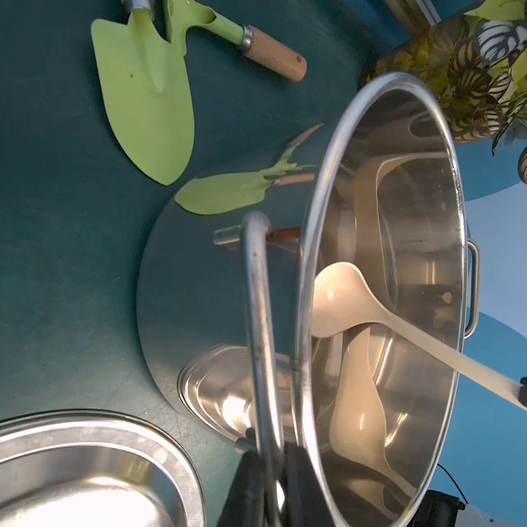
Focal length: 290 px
Q: Check whether the spoon seen at x=346, y=304 sits less than 35 centimeters away from the jaw tips.
A: yes
Q: how much to nudge the hand left or right for the pot seen at x=375, y=220
Report lengths in cm.
A: 9.4 centimeters right
Q: Does the green trowel seen at x=141, y=64 appear on the left or right relative to the tool tip?
A: left
Q: How far must you still advance to be level with the pot seen at x=375, y=220 (cm)?
A: 21.7 centimeters
Q: Find the depth of the green trowel seen at x=141, y=64. Report lengths in cm.
A: 21.3 centimeters
Q: Up or down in my own frame, to aim at the green trowel seen at x=141, y=64?
A: up
